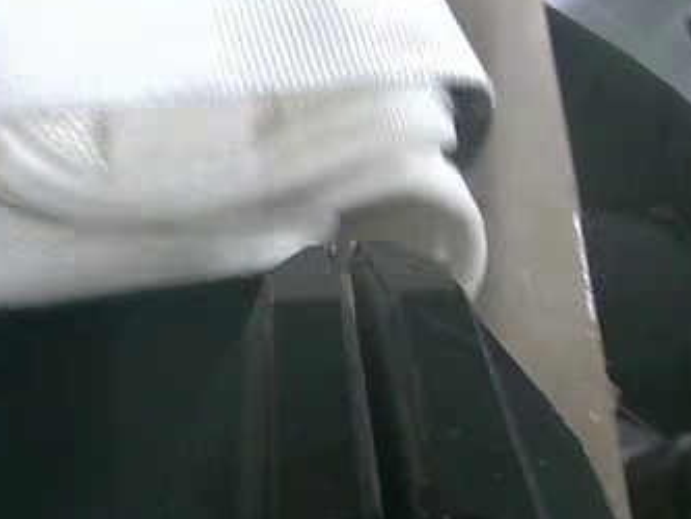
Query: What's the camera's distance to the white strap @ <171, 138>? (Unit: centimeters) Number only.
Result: 10.5
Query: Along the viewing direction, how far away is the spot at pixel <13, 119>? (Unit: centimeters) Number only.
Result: 9.8
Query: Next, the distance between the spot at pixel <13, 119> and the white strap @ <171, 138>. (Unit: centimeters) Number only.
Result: 2.0
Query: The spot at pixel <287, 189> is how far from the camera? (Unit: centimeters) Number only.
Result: 10.9
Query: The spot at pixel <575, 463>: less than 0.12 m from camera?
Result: Yes.
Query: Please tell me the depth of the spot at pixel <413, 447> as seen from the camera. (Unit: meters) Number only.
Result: 0.063
